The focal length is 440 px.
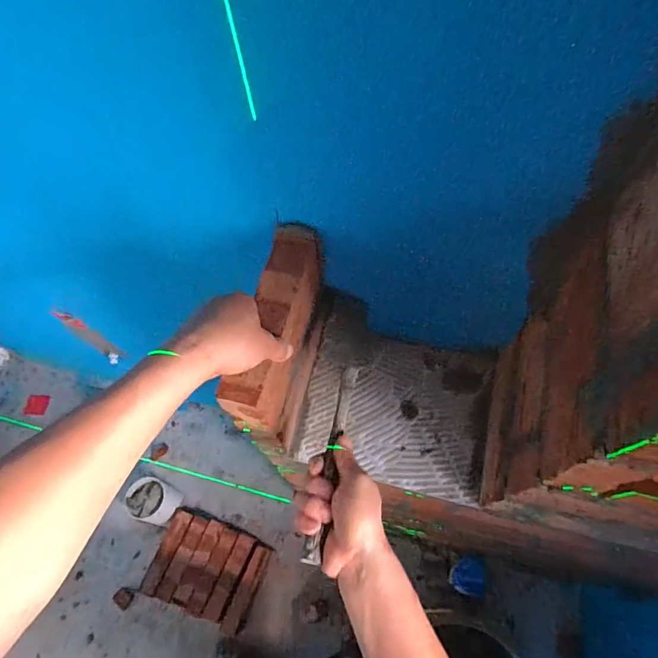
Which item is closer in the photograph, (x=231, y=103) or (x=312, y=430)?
(x=312, y=430)

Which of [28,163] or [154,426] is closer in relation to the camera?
[154,426]

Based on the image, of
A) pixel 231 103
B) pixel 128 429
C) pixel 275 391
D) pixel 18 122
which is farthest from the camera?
pixel 18 122

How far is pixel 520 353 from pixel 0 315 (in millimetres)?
1771

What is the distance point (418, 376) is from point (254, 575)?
0.902 m

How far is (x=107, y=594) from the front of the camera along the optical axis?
50.95 inches

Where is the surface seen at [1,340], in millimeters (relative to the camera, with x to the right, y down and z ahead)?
(-1200, 42, 1617)

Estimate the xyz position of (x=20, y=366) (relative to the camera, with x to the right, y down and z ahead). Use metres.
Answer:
(-1.159, 0.142, 1.657)

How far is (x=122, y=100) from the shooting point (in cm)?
107.4

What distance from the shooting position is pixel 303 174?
108.8 cm

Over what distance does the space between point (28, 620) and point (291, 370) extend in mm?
335

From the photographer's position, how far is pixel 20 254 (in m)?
1.524

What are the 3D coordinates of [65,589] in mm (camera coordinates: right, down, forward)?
(-771, 762, 1290)

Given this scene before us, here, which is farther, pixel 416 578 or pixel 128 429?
pixel 416 578

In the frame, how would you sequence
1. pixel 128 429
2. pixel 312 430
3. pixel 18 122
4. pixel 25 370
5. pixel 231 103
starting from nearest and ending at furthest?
pixel 128 429 → pixel 312 430 → pixel 231 103 → pixel 18 122 → pixel 25 370

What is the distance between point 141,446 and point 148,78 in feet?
3.388

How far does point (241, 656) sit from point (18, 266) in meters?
1.435

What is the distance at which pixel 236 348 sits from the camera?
1.249 ft

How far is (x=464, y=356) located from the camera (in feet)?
2.178

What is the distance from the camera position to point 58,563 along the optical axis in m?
0.278

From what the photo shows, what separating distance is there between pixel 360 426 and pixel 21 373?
158.2cm

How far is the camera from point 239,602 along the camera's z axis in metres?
1.201

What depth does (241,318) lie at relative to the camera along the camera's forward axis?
1.260 feet
